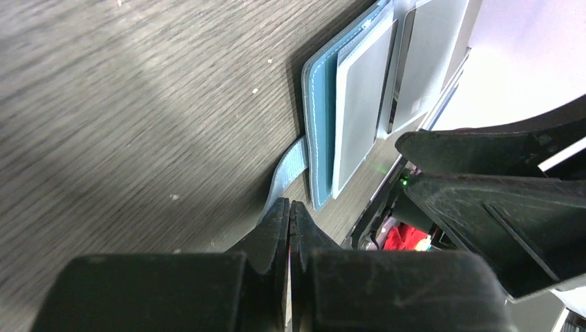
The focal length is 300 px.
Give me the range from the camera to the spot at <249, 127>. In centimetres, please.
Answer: 11.0 cm
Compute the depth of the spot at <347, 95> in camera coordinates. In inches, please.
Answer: 5.4 in
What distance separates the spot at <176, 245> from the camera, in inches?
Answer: 4.1 in
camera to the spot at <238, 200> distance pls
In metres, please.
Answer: 0.124 m
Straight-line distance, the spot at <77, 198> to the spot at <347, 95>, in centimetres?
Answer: 10.9 cm
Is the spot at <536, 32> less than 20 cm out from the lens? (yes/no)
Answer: no
